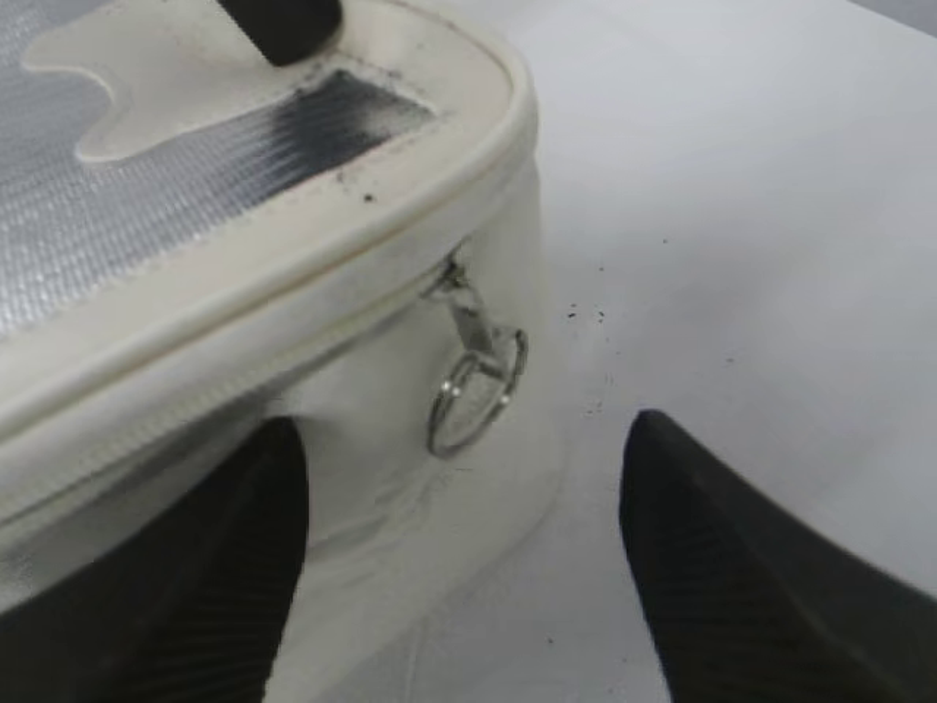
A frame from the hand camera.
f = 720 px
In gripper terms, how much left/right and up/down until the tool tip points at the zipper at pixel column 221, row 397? Left by 1.4 inches, up by 0.9 inches
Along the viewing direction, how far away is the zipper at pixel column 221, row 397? Approx. 4.0 inches
